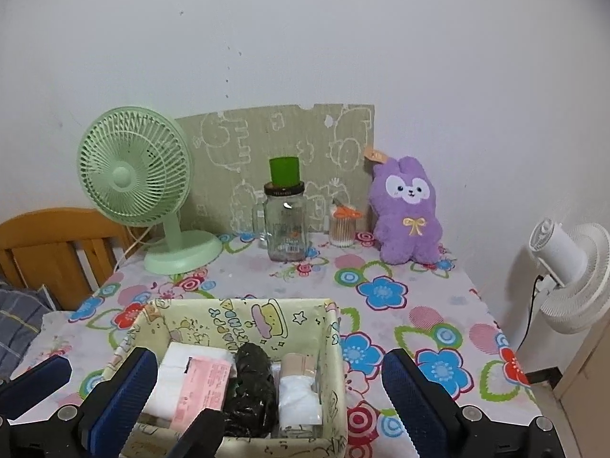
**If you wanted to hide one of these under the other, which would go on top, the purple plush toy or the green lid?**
the purple plush toy

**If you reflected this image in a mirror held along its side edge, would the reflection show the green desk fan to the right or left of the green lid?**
right

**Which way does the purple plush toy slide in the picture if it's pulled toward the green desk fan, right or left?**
left

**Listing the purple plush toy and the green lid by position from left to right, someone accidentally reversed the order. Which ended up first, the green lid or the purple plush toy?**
the purple plush toy

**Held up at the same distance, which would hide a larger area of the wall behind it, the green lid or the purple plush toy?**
the purple plush toy

